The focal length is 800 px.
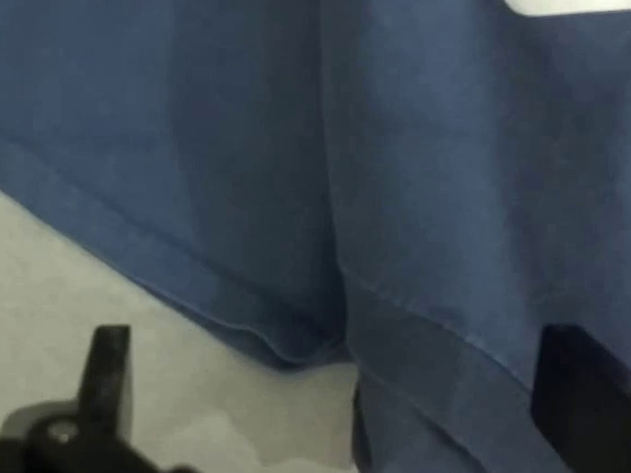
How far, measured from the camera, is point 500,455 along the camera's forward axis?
0.672ft

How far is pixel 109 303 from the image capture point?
0.817 ft

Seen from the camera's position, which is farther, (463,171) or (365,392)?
(365,392)

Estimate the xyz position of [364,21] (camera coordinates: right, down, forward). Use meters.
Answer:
(0.010, -0.047, 0.183)

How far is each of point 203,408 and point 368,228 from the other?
9.9 centimetres

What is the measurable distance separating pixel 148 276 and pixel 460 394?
0.326ft

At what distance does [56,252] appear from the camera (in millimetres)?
244

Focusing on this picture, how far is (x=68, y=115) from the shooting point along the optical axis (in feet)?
0.766

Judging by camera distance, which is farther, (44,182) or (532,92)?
(44,182)

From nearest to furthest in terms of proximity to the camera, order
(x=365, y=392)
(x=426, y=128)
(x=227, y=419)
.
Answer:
(x=426, y=128) < (x=365, y=392) < (x=227, y=419)

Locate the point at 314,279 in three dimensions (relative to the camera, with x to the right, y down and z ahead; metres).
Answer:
(-0.001, 0.013, 0.250)

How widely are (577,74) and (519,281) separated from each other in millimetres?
47

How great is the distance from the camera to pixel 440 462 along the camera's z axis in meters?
0.215

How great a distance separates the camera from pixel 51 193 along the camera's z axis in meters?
0.237

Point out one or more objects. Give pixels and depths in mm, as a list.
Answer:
- t-shirt [438,184]: 190 mm

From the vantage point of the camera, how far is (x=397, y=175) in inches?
7.49

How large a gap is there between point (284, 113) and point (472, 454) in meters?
0.107

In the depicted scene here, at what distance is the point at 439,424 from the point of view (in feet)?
0.676
